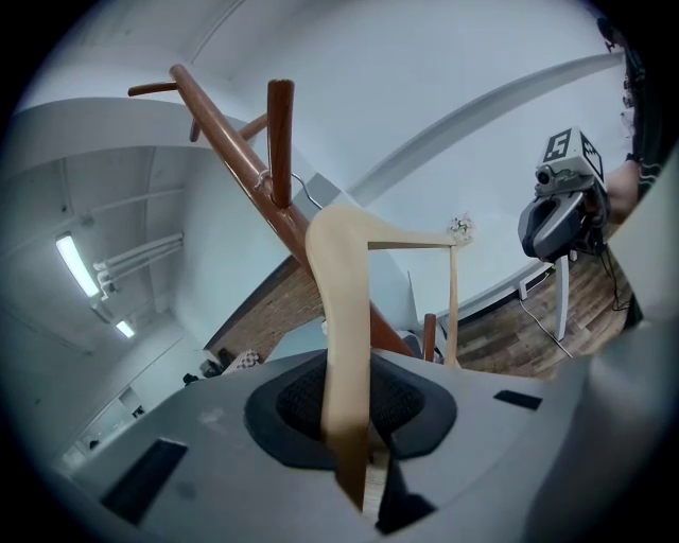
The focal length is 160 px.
farther item, the spot at pixel <244, 266> vs the spot at pixel <222, 317> = The spot at pixel <222, 317>.
depth to the spot at pixel <285, 302> = 169 cm.
camera-nearest of the spot at pixel <219, 282> and the spot at pixel <312, 130> = The spot at pixel <312, 130>.
the spot at pixel <377, 200> depth (from camera) = 102 cm.
viewer distance to the spot at pixel <389, 267> = 100 cm.
